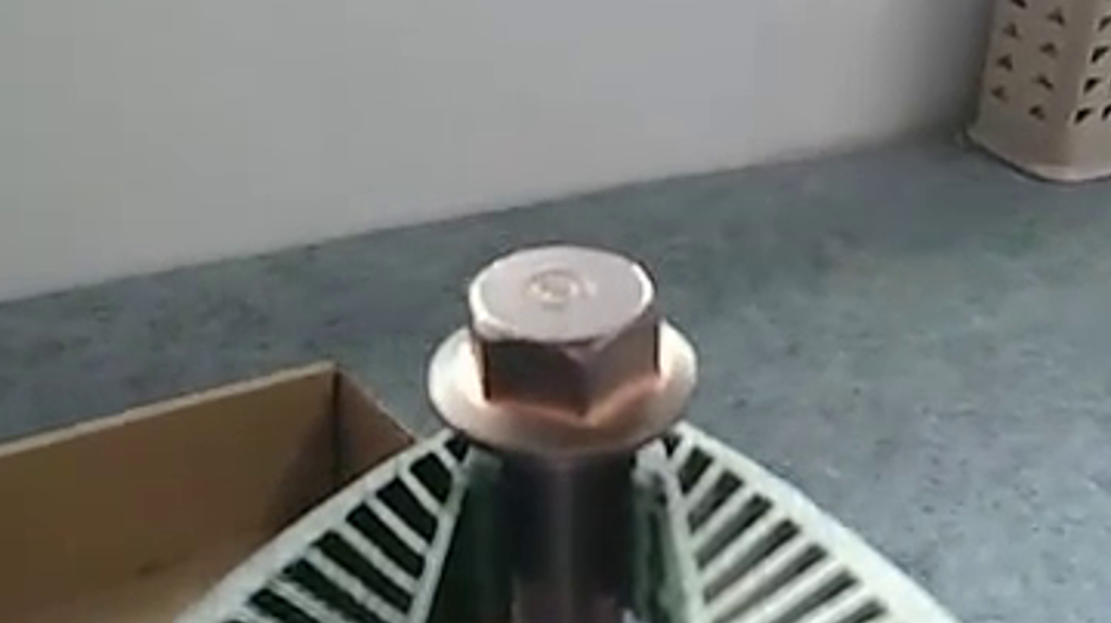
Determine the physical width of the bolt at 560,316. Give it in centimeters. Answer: around 1.6 centimeters
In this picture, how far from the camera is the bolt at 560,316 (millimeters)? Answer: around 114 millimeters
